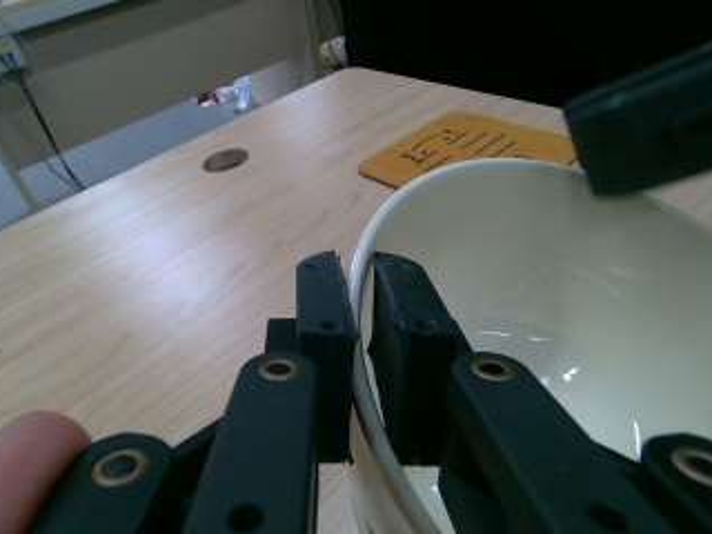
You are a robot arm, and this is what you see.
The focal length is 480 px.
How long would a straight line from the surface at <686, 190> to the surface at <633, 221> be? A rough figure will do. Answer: 227 millimeters
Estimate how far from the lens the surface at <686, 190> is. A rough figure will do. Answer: 354 millimeters
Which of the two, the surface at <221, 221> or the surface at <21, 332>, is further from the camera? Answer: The surface at <221, 221>
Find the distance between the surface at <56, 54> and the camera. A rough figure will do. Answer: 1274 millimeters
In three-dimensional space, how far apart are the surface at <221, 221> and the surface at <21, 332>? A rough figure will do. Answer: 170 millimeters
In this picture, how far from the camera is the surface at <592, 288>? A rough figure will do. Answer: 183 millimeters
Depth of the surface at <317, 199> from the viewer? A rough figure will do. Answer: 407 millimeters
